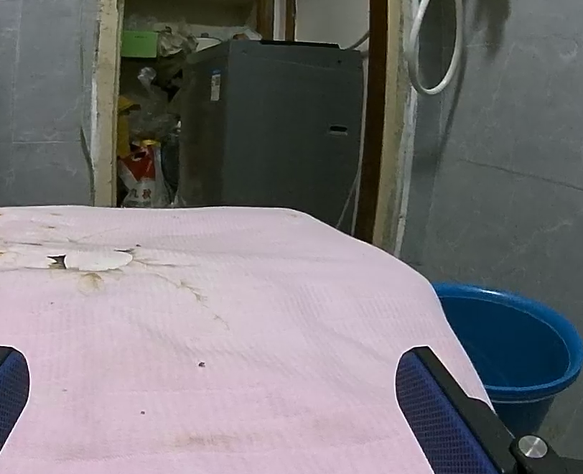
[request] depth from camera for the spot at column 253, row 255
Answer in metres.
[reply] About 0.352 m.
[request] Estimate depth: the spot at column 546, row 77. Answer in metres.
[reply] About 0.771 m.
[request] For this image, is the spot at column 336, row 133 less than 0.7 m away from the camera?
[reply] Nope.
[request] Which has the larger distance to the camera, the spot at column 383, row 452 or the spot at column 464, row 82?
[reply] The spot at column 464, row 82.
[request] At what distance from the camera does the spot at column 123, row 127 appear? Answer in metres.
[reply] About 1.655 m.
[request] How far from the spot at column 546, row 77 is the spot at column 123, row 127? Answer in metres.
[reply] About 1.516 m.
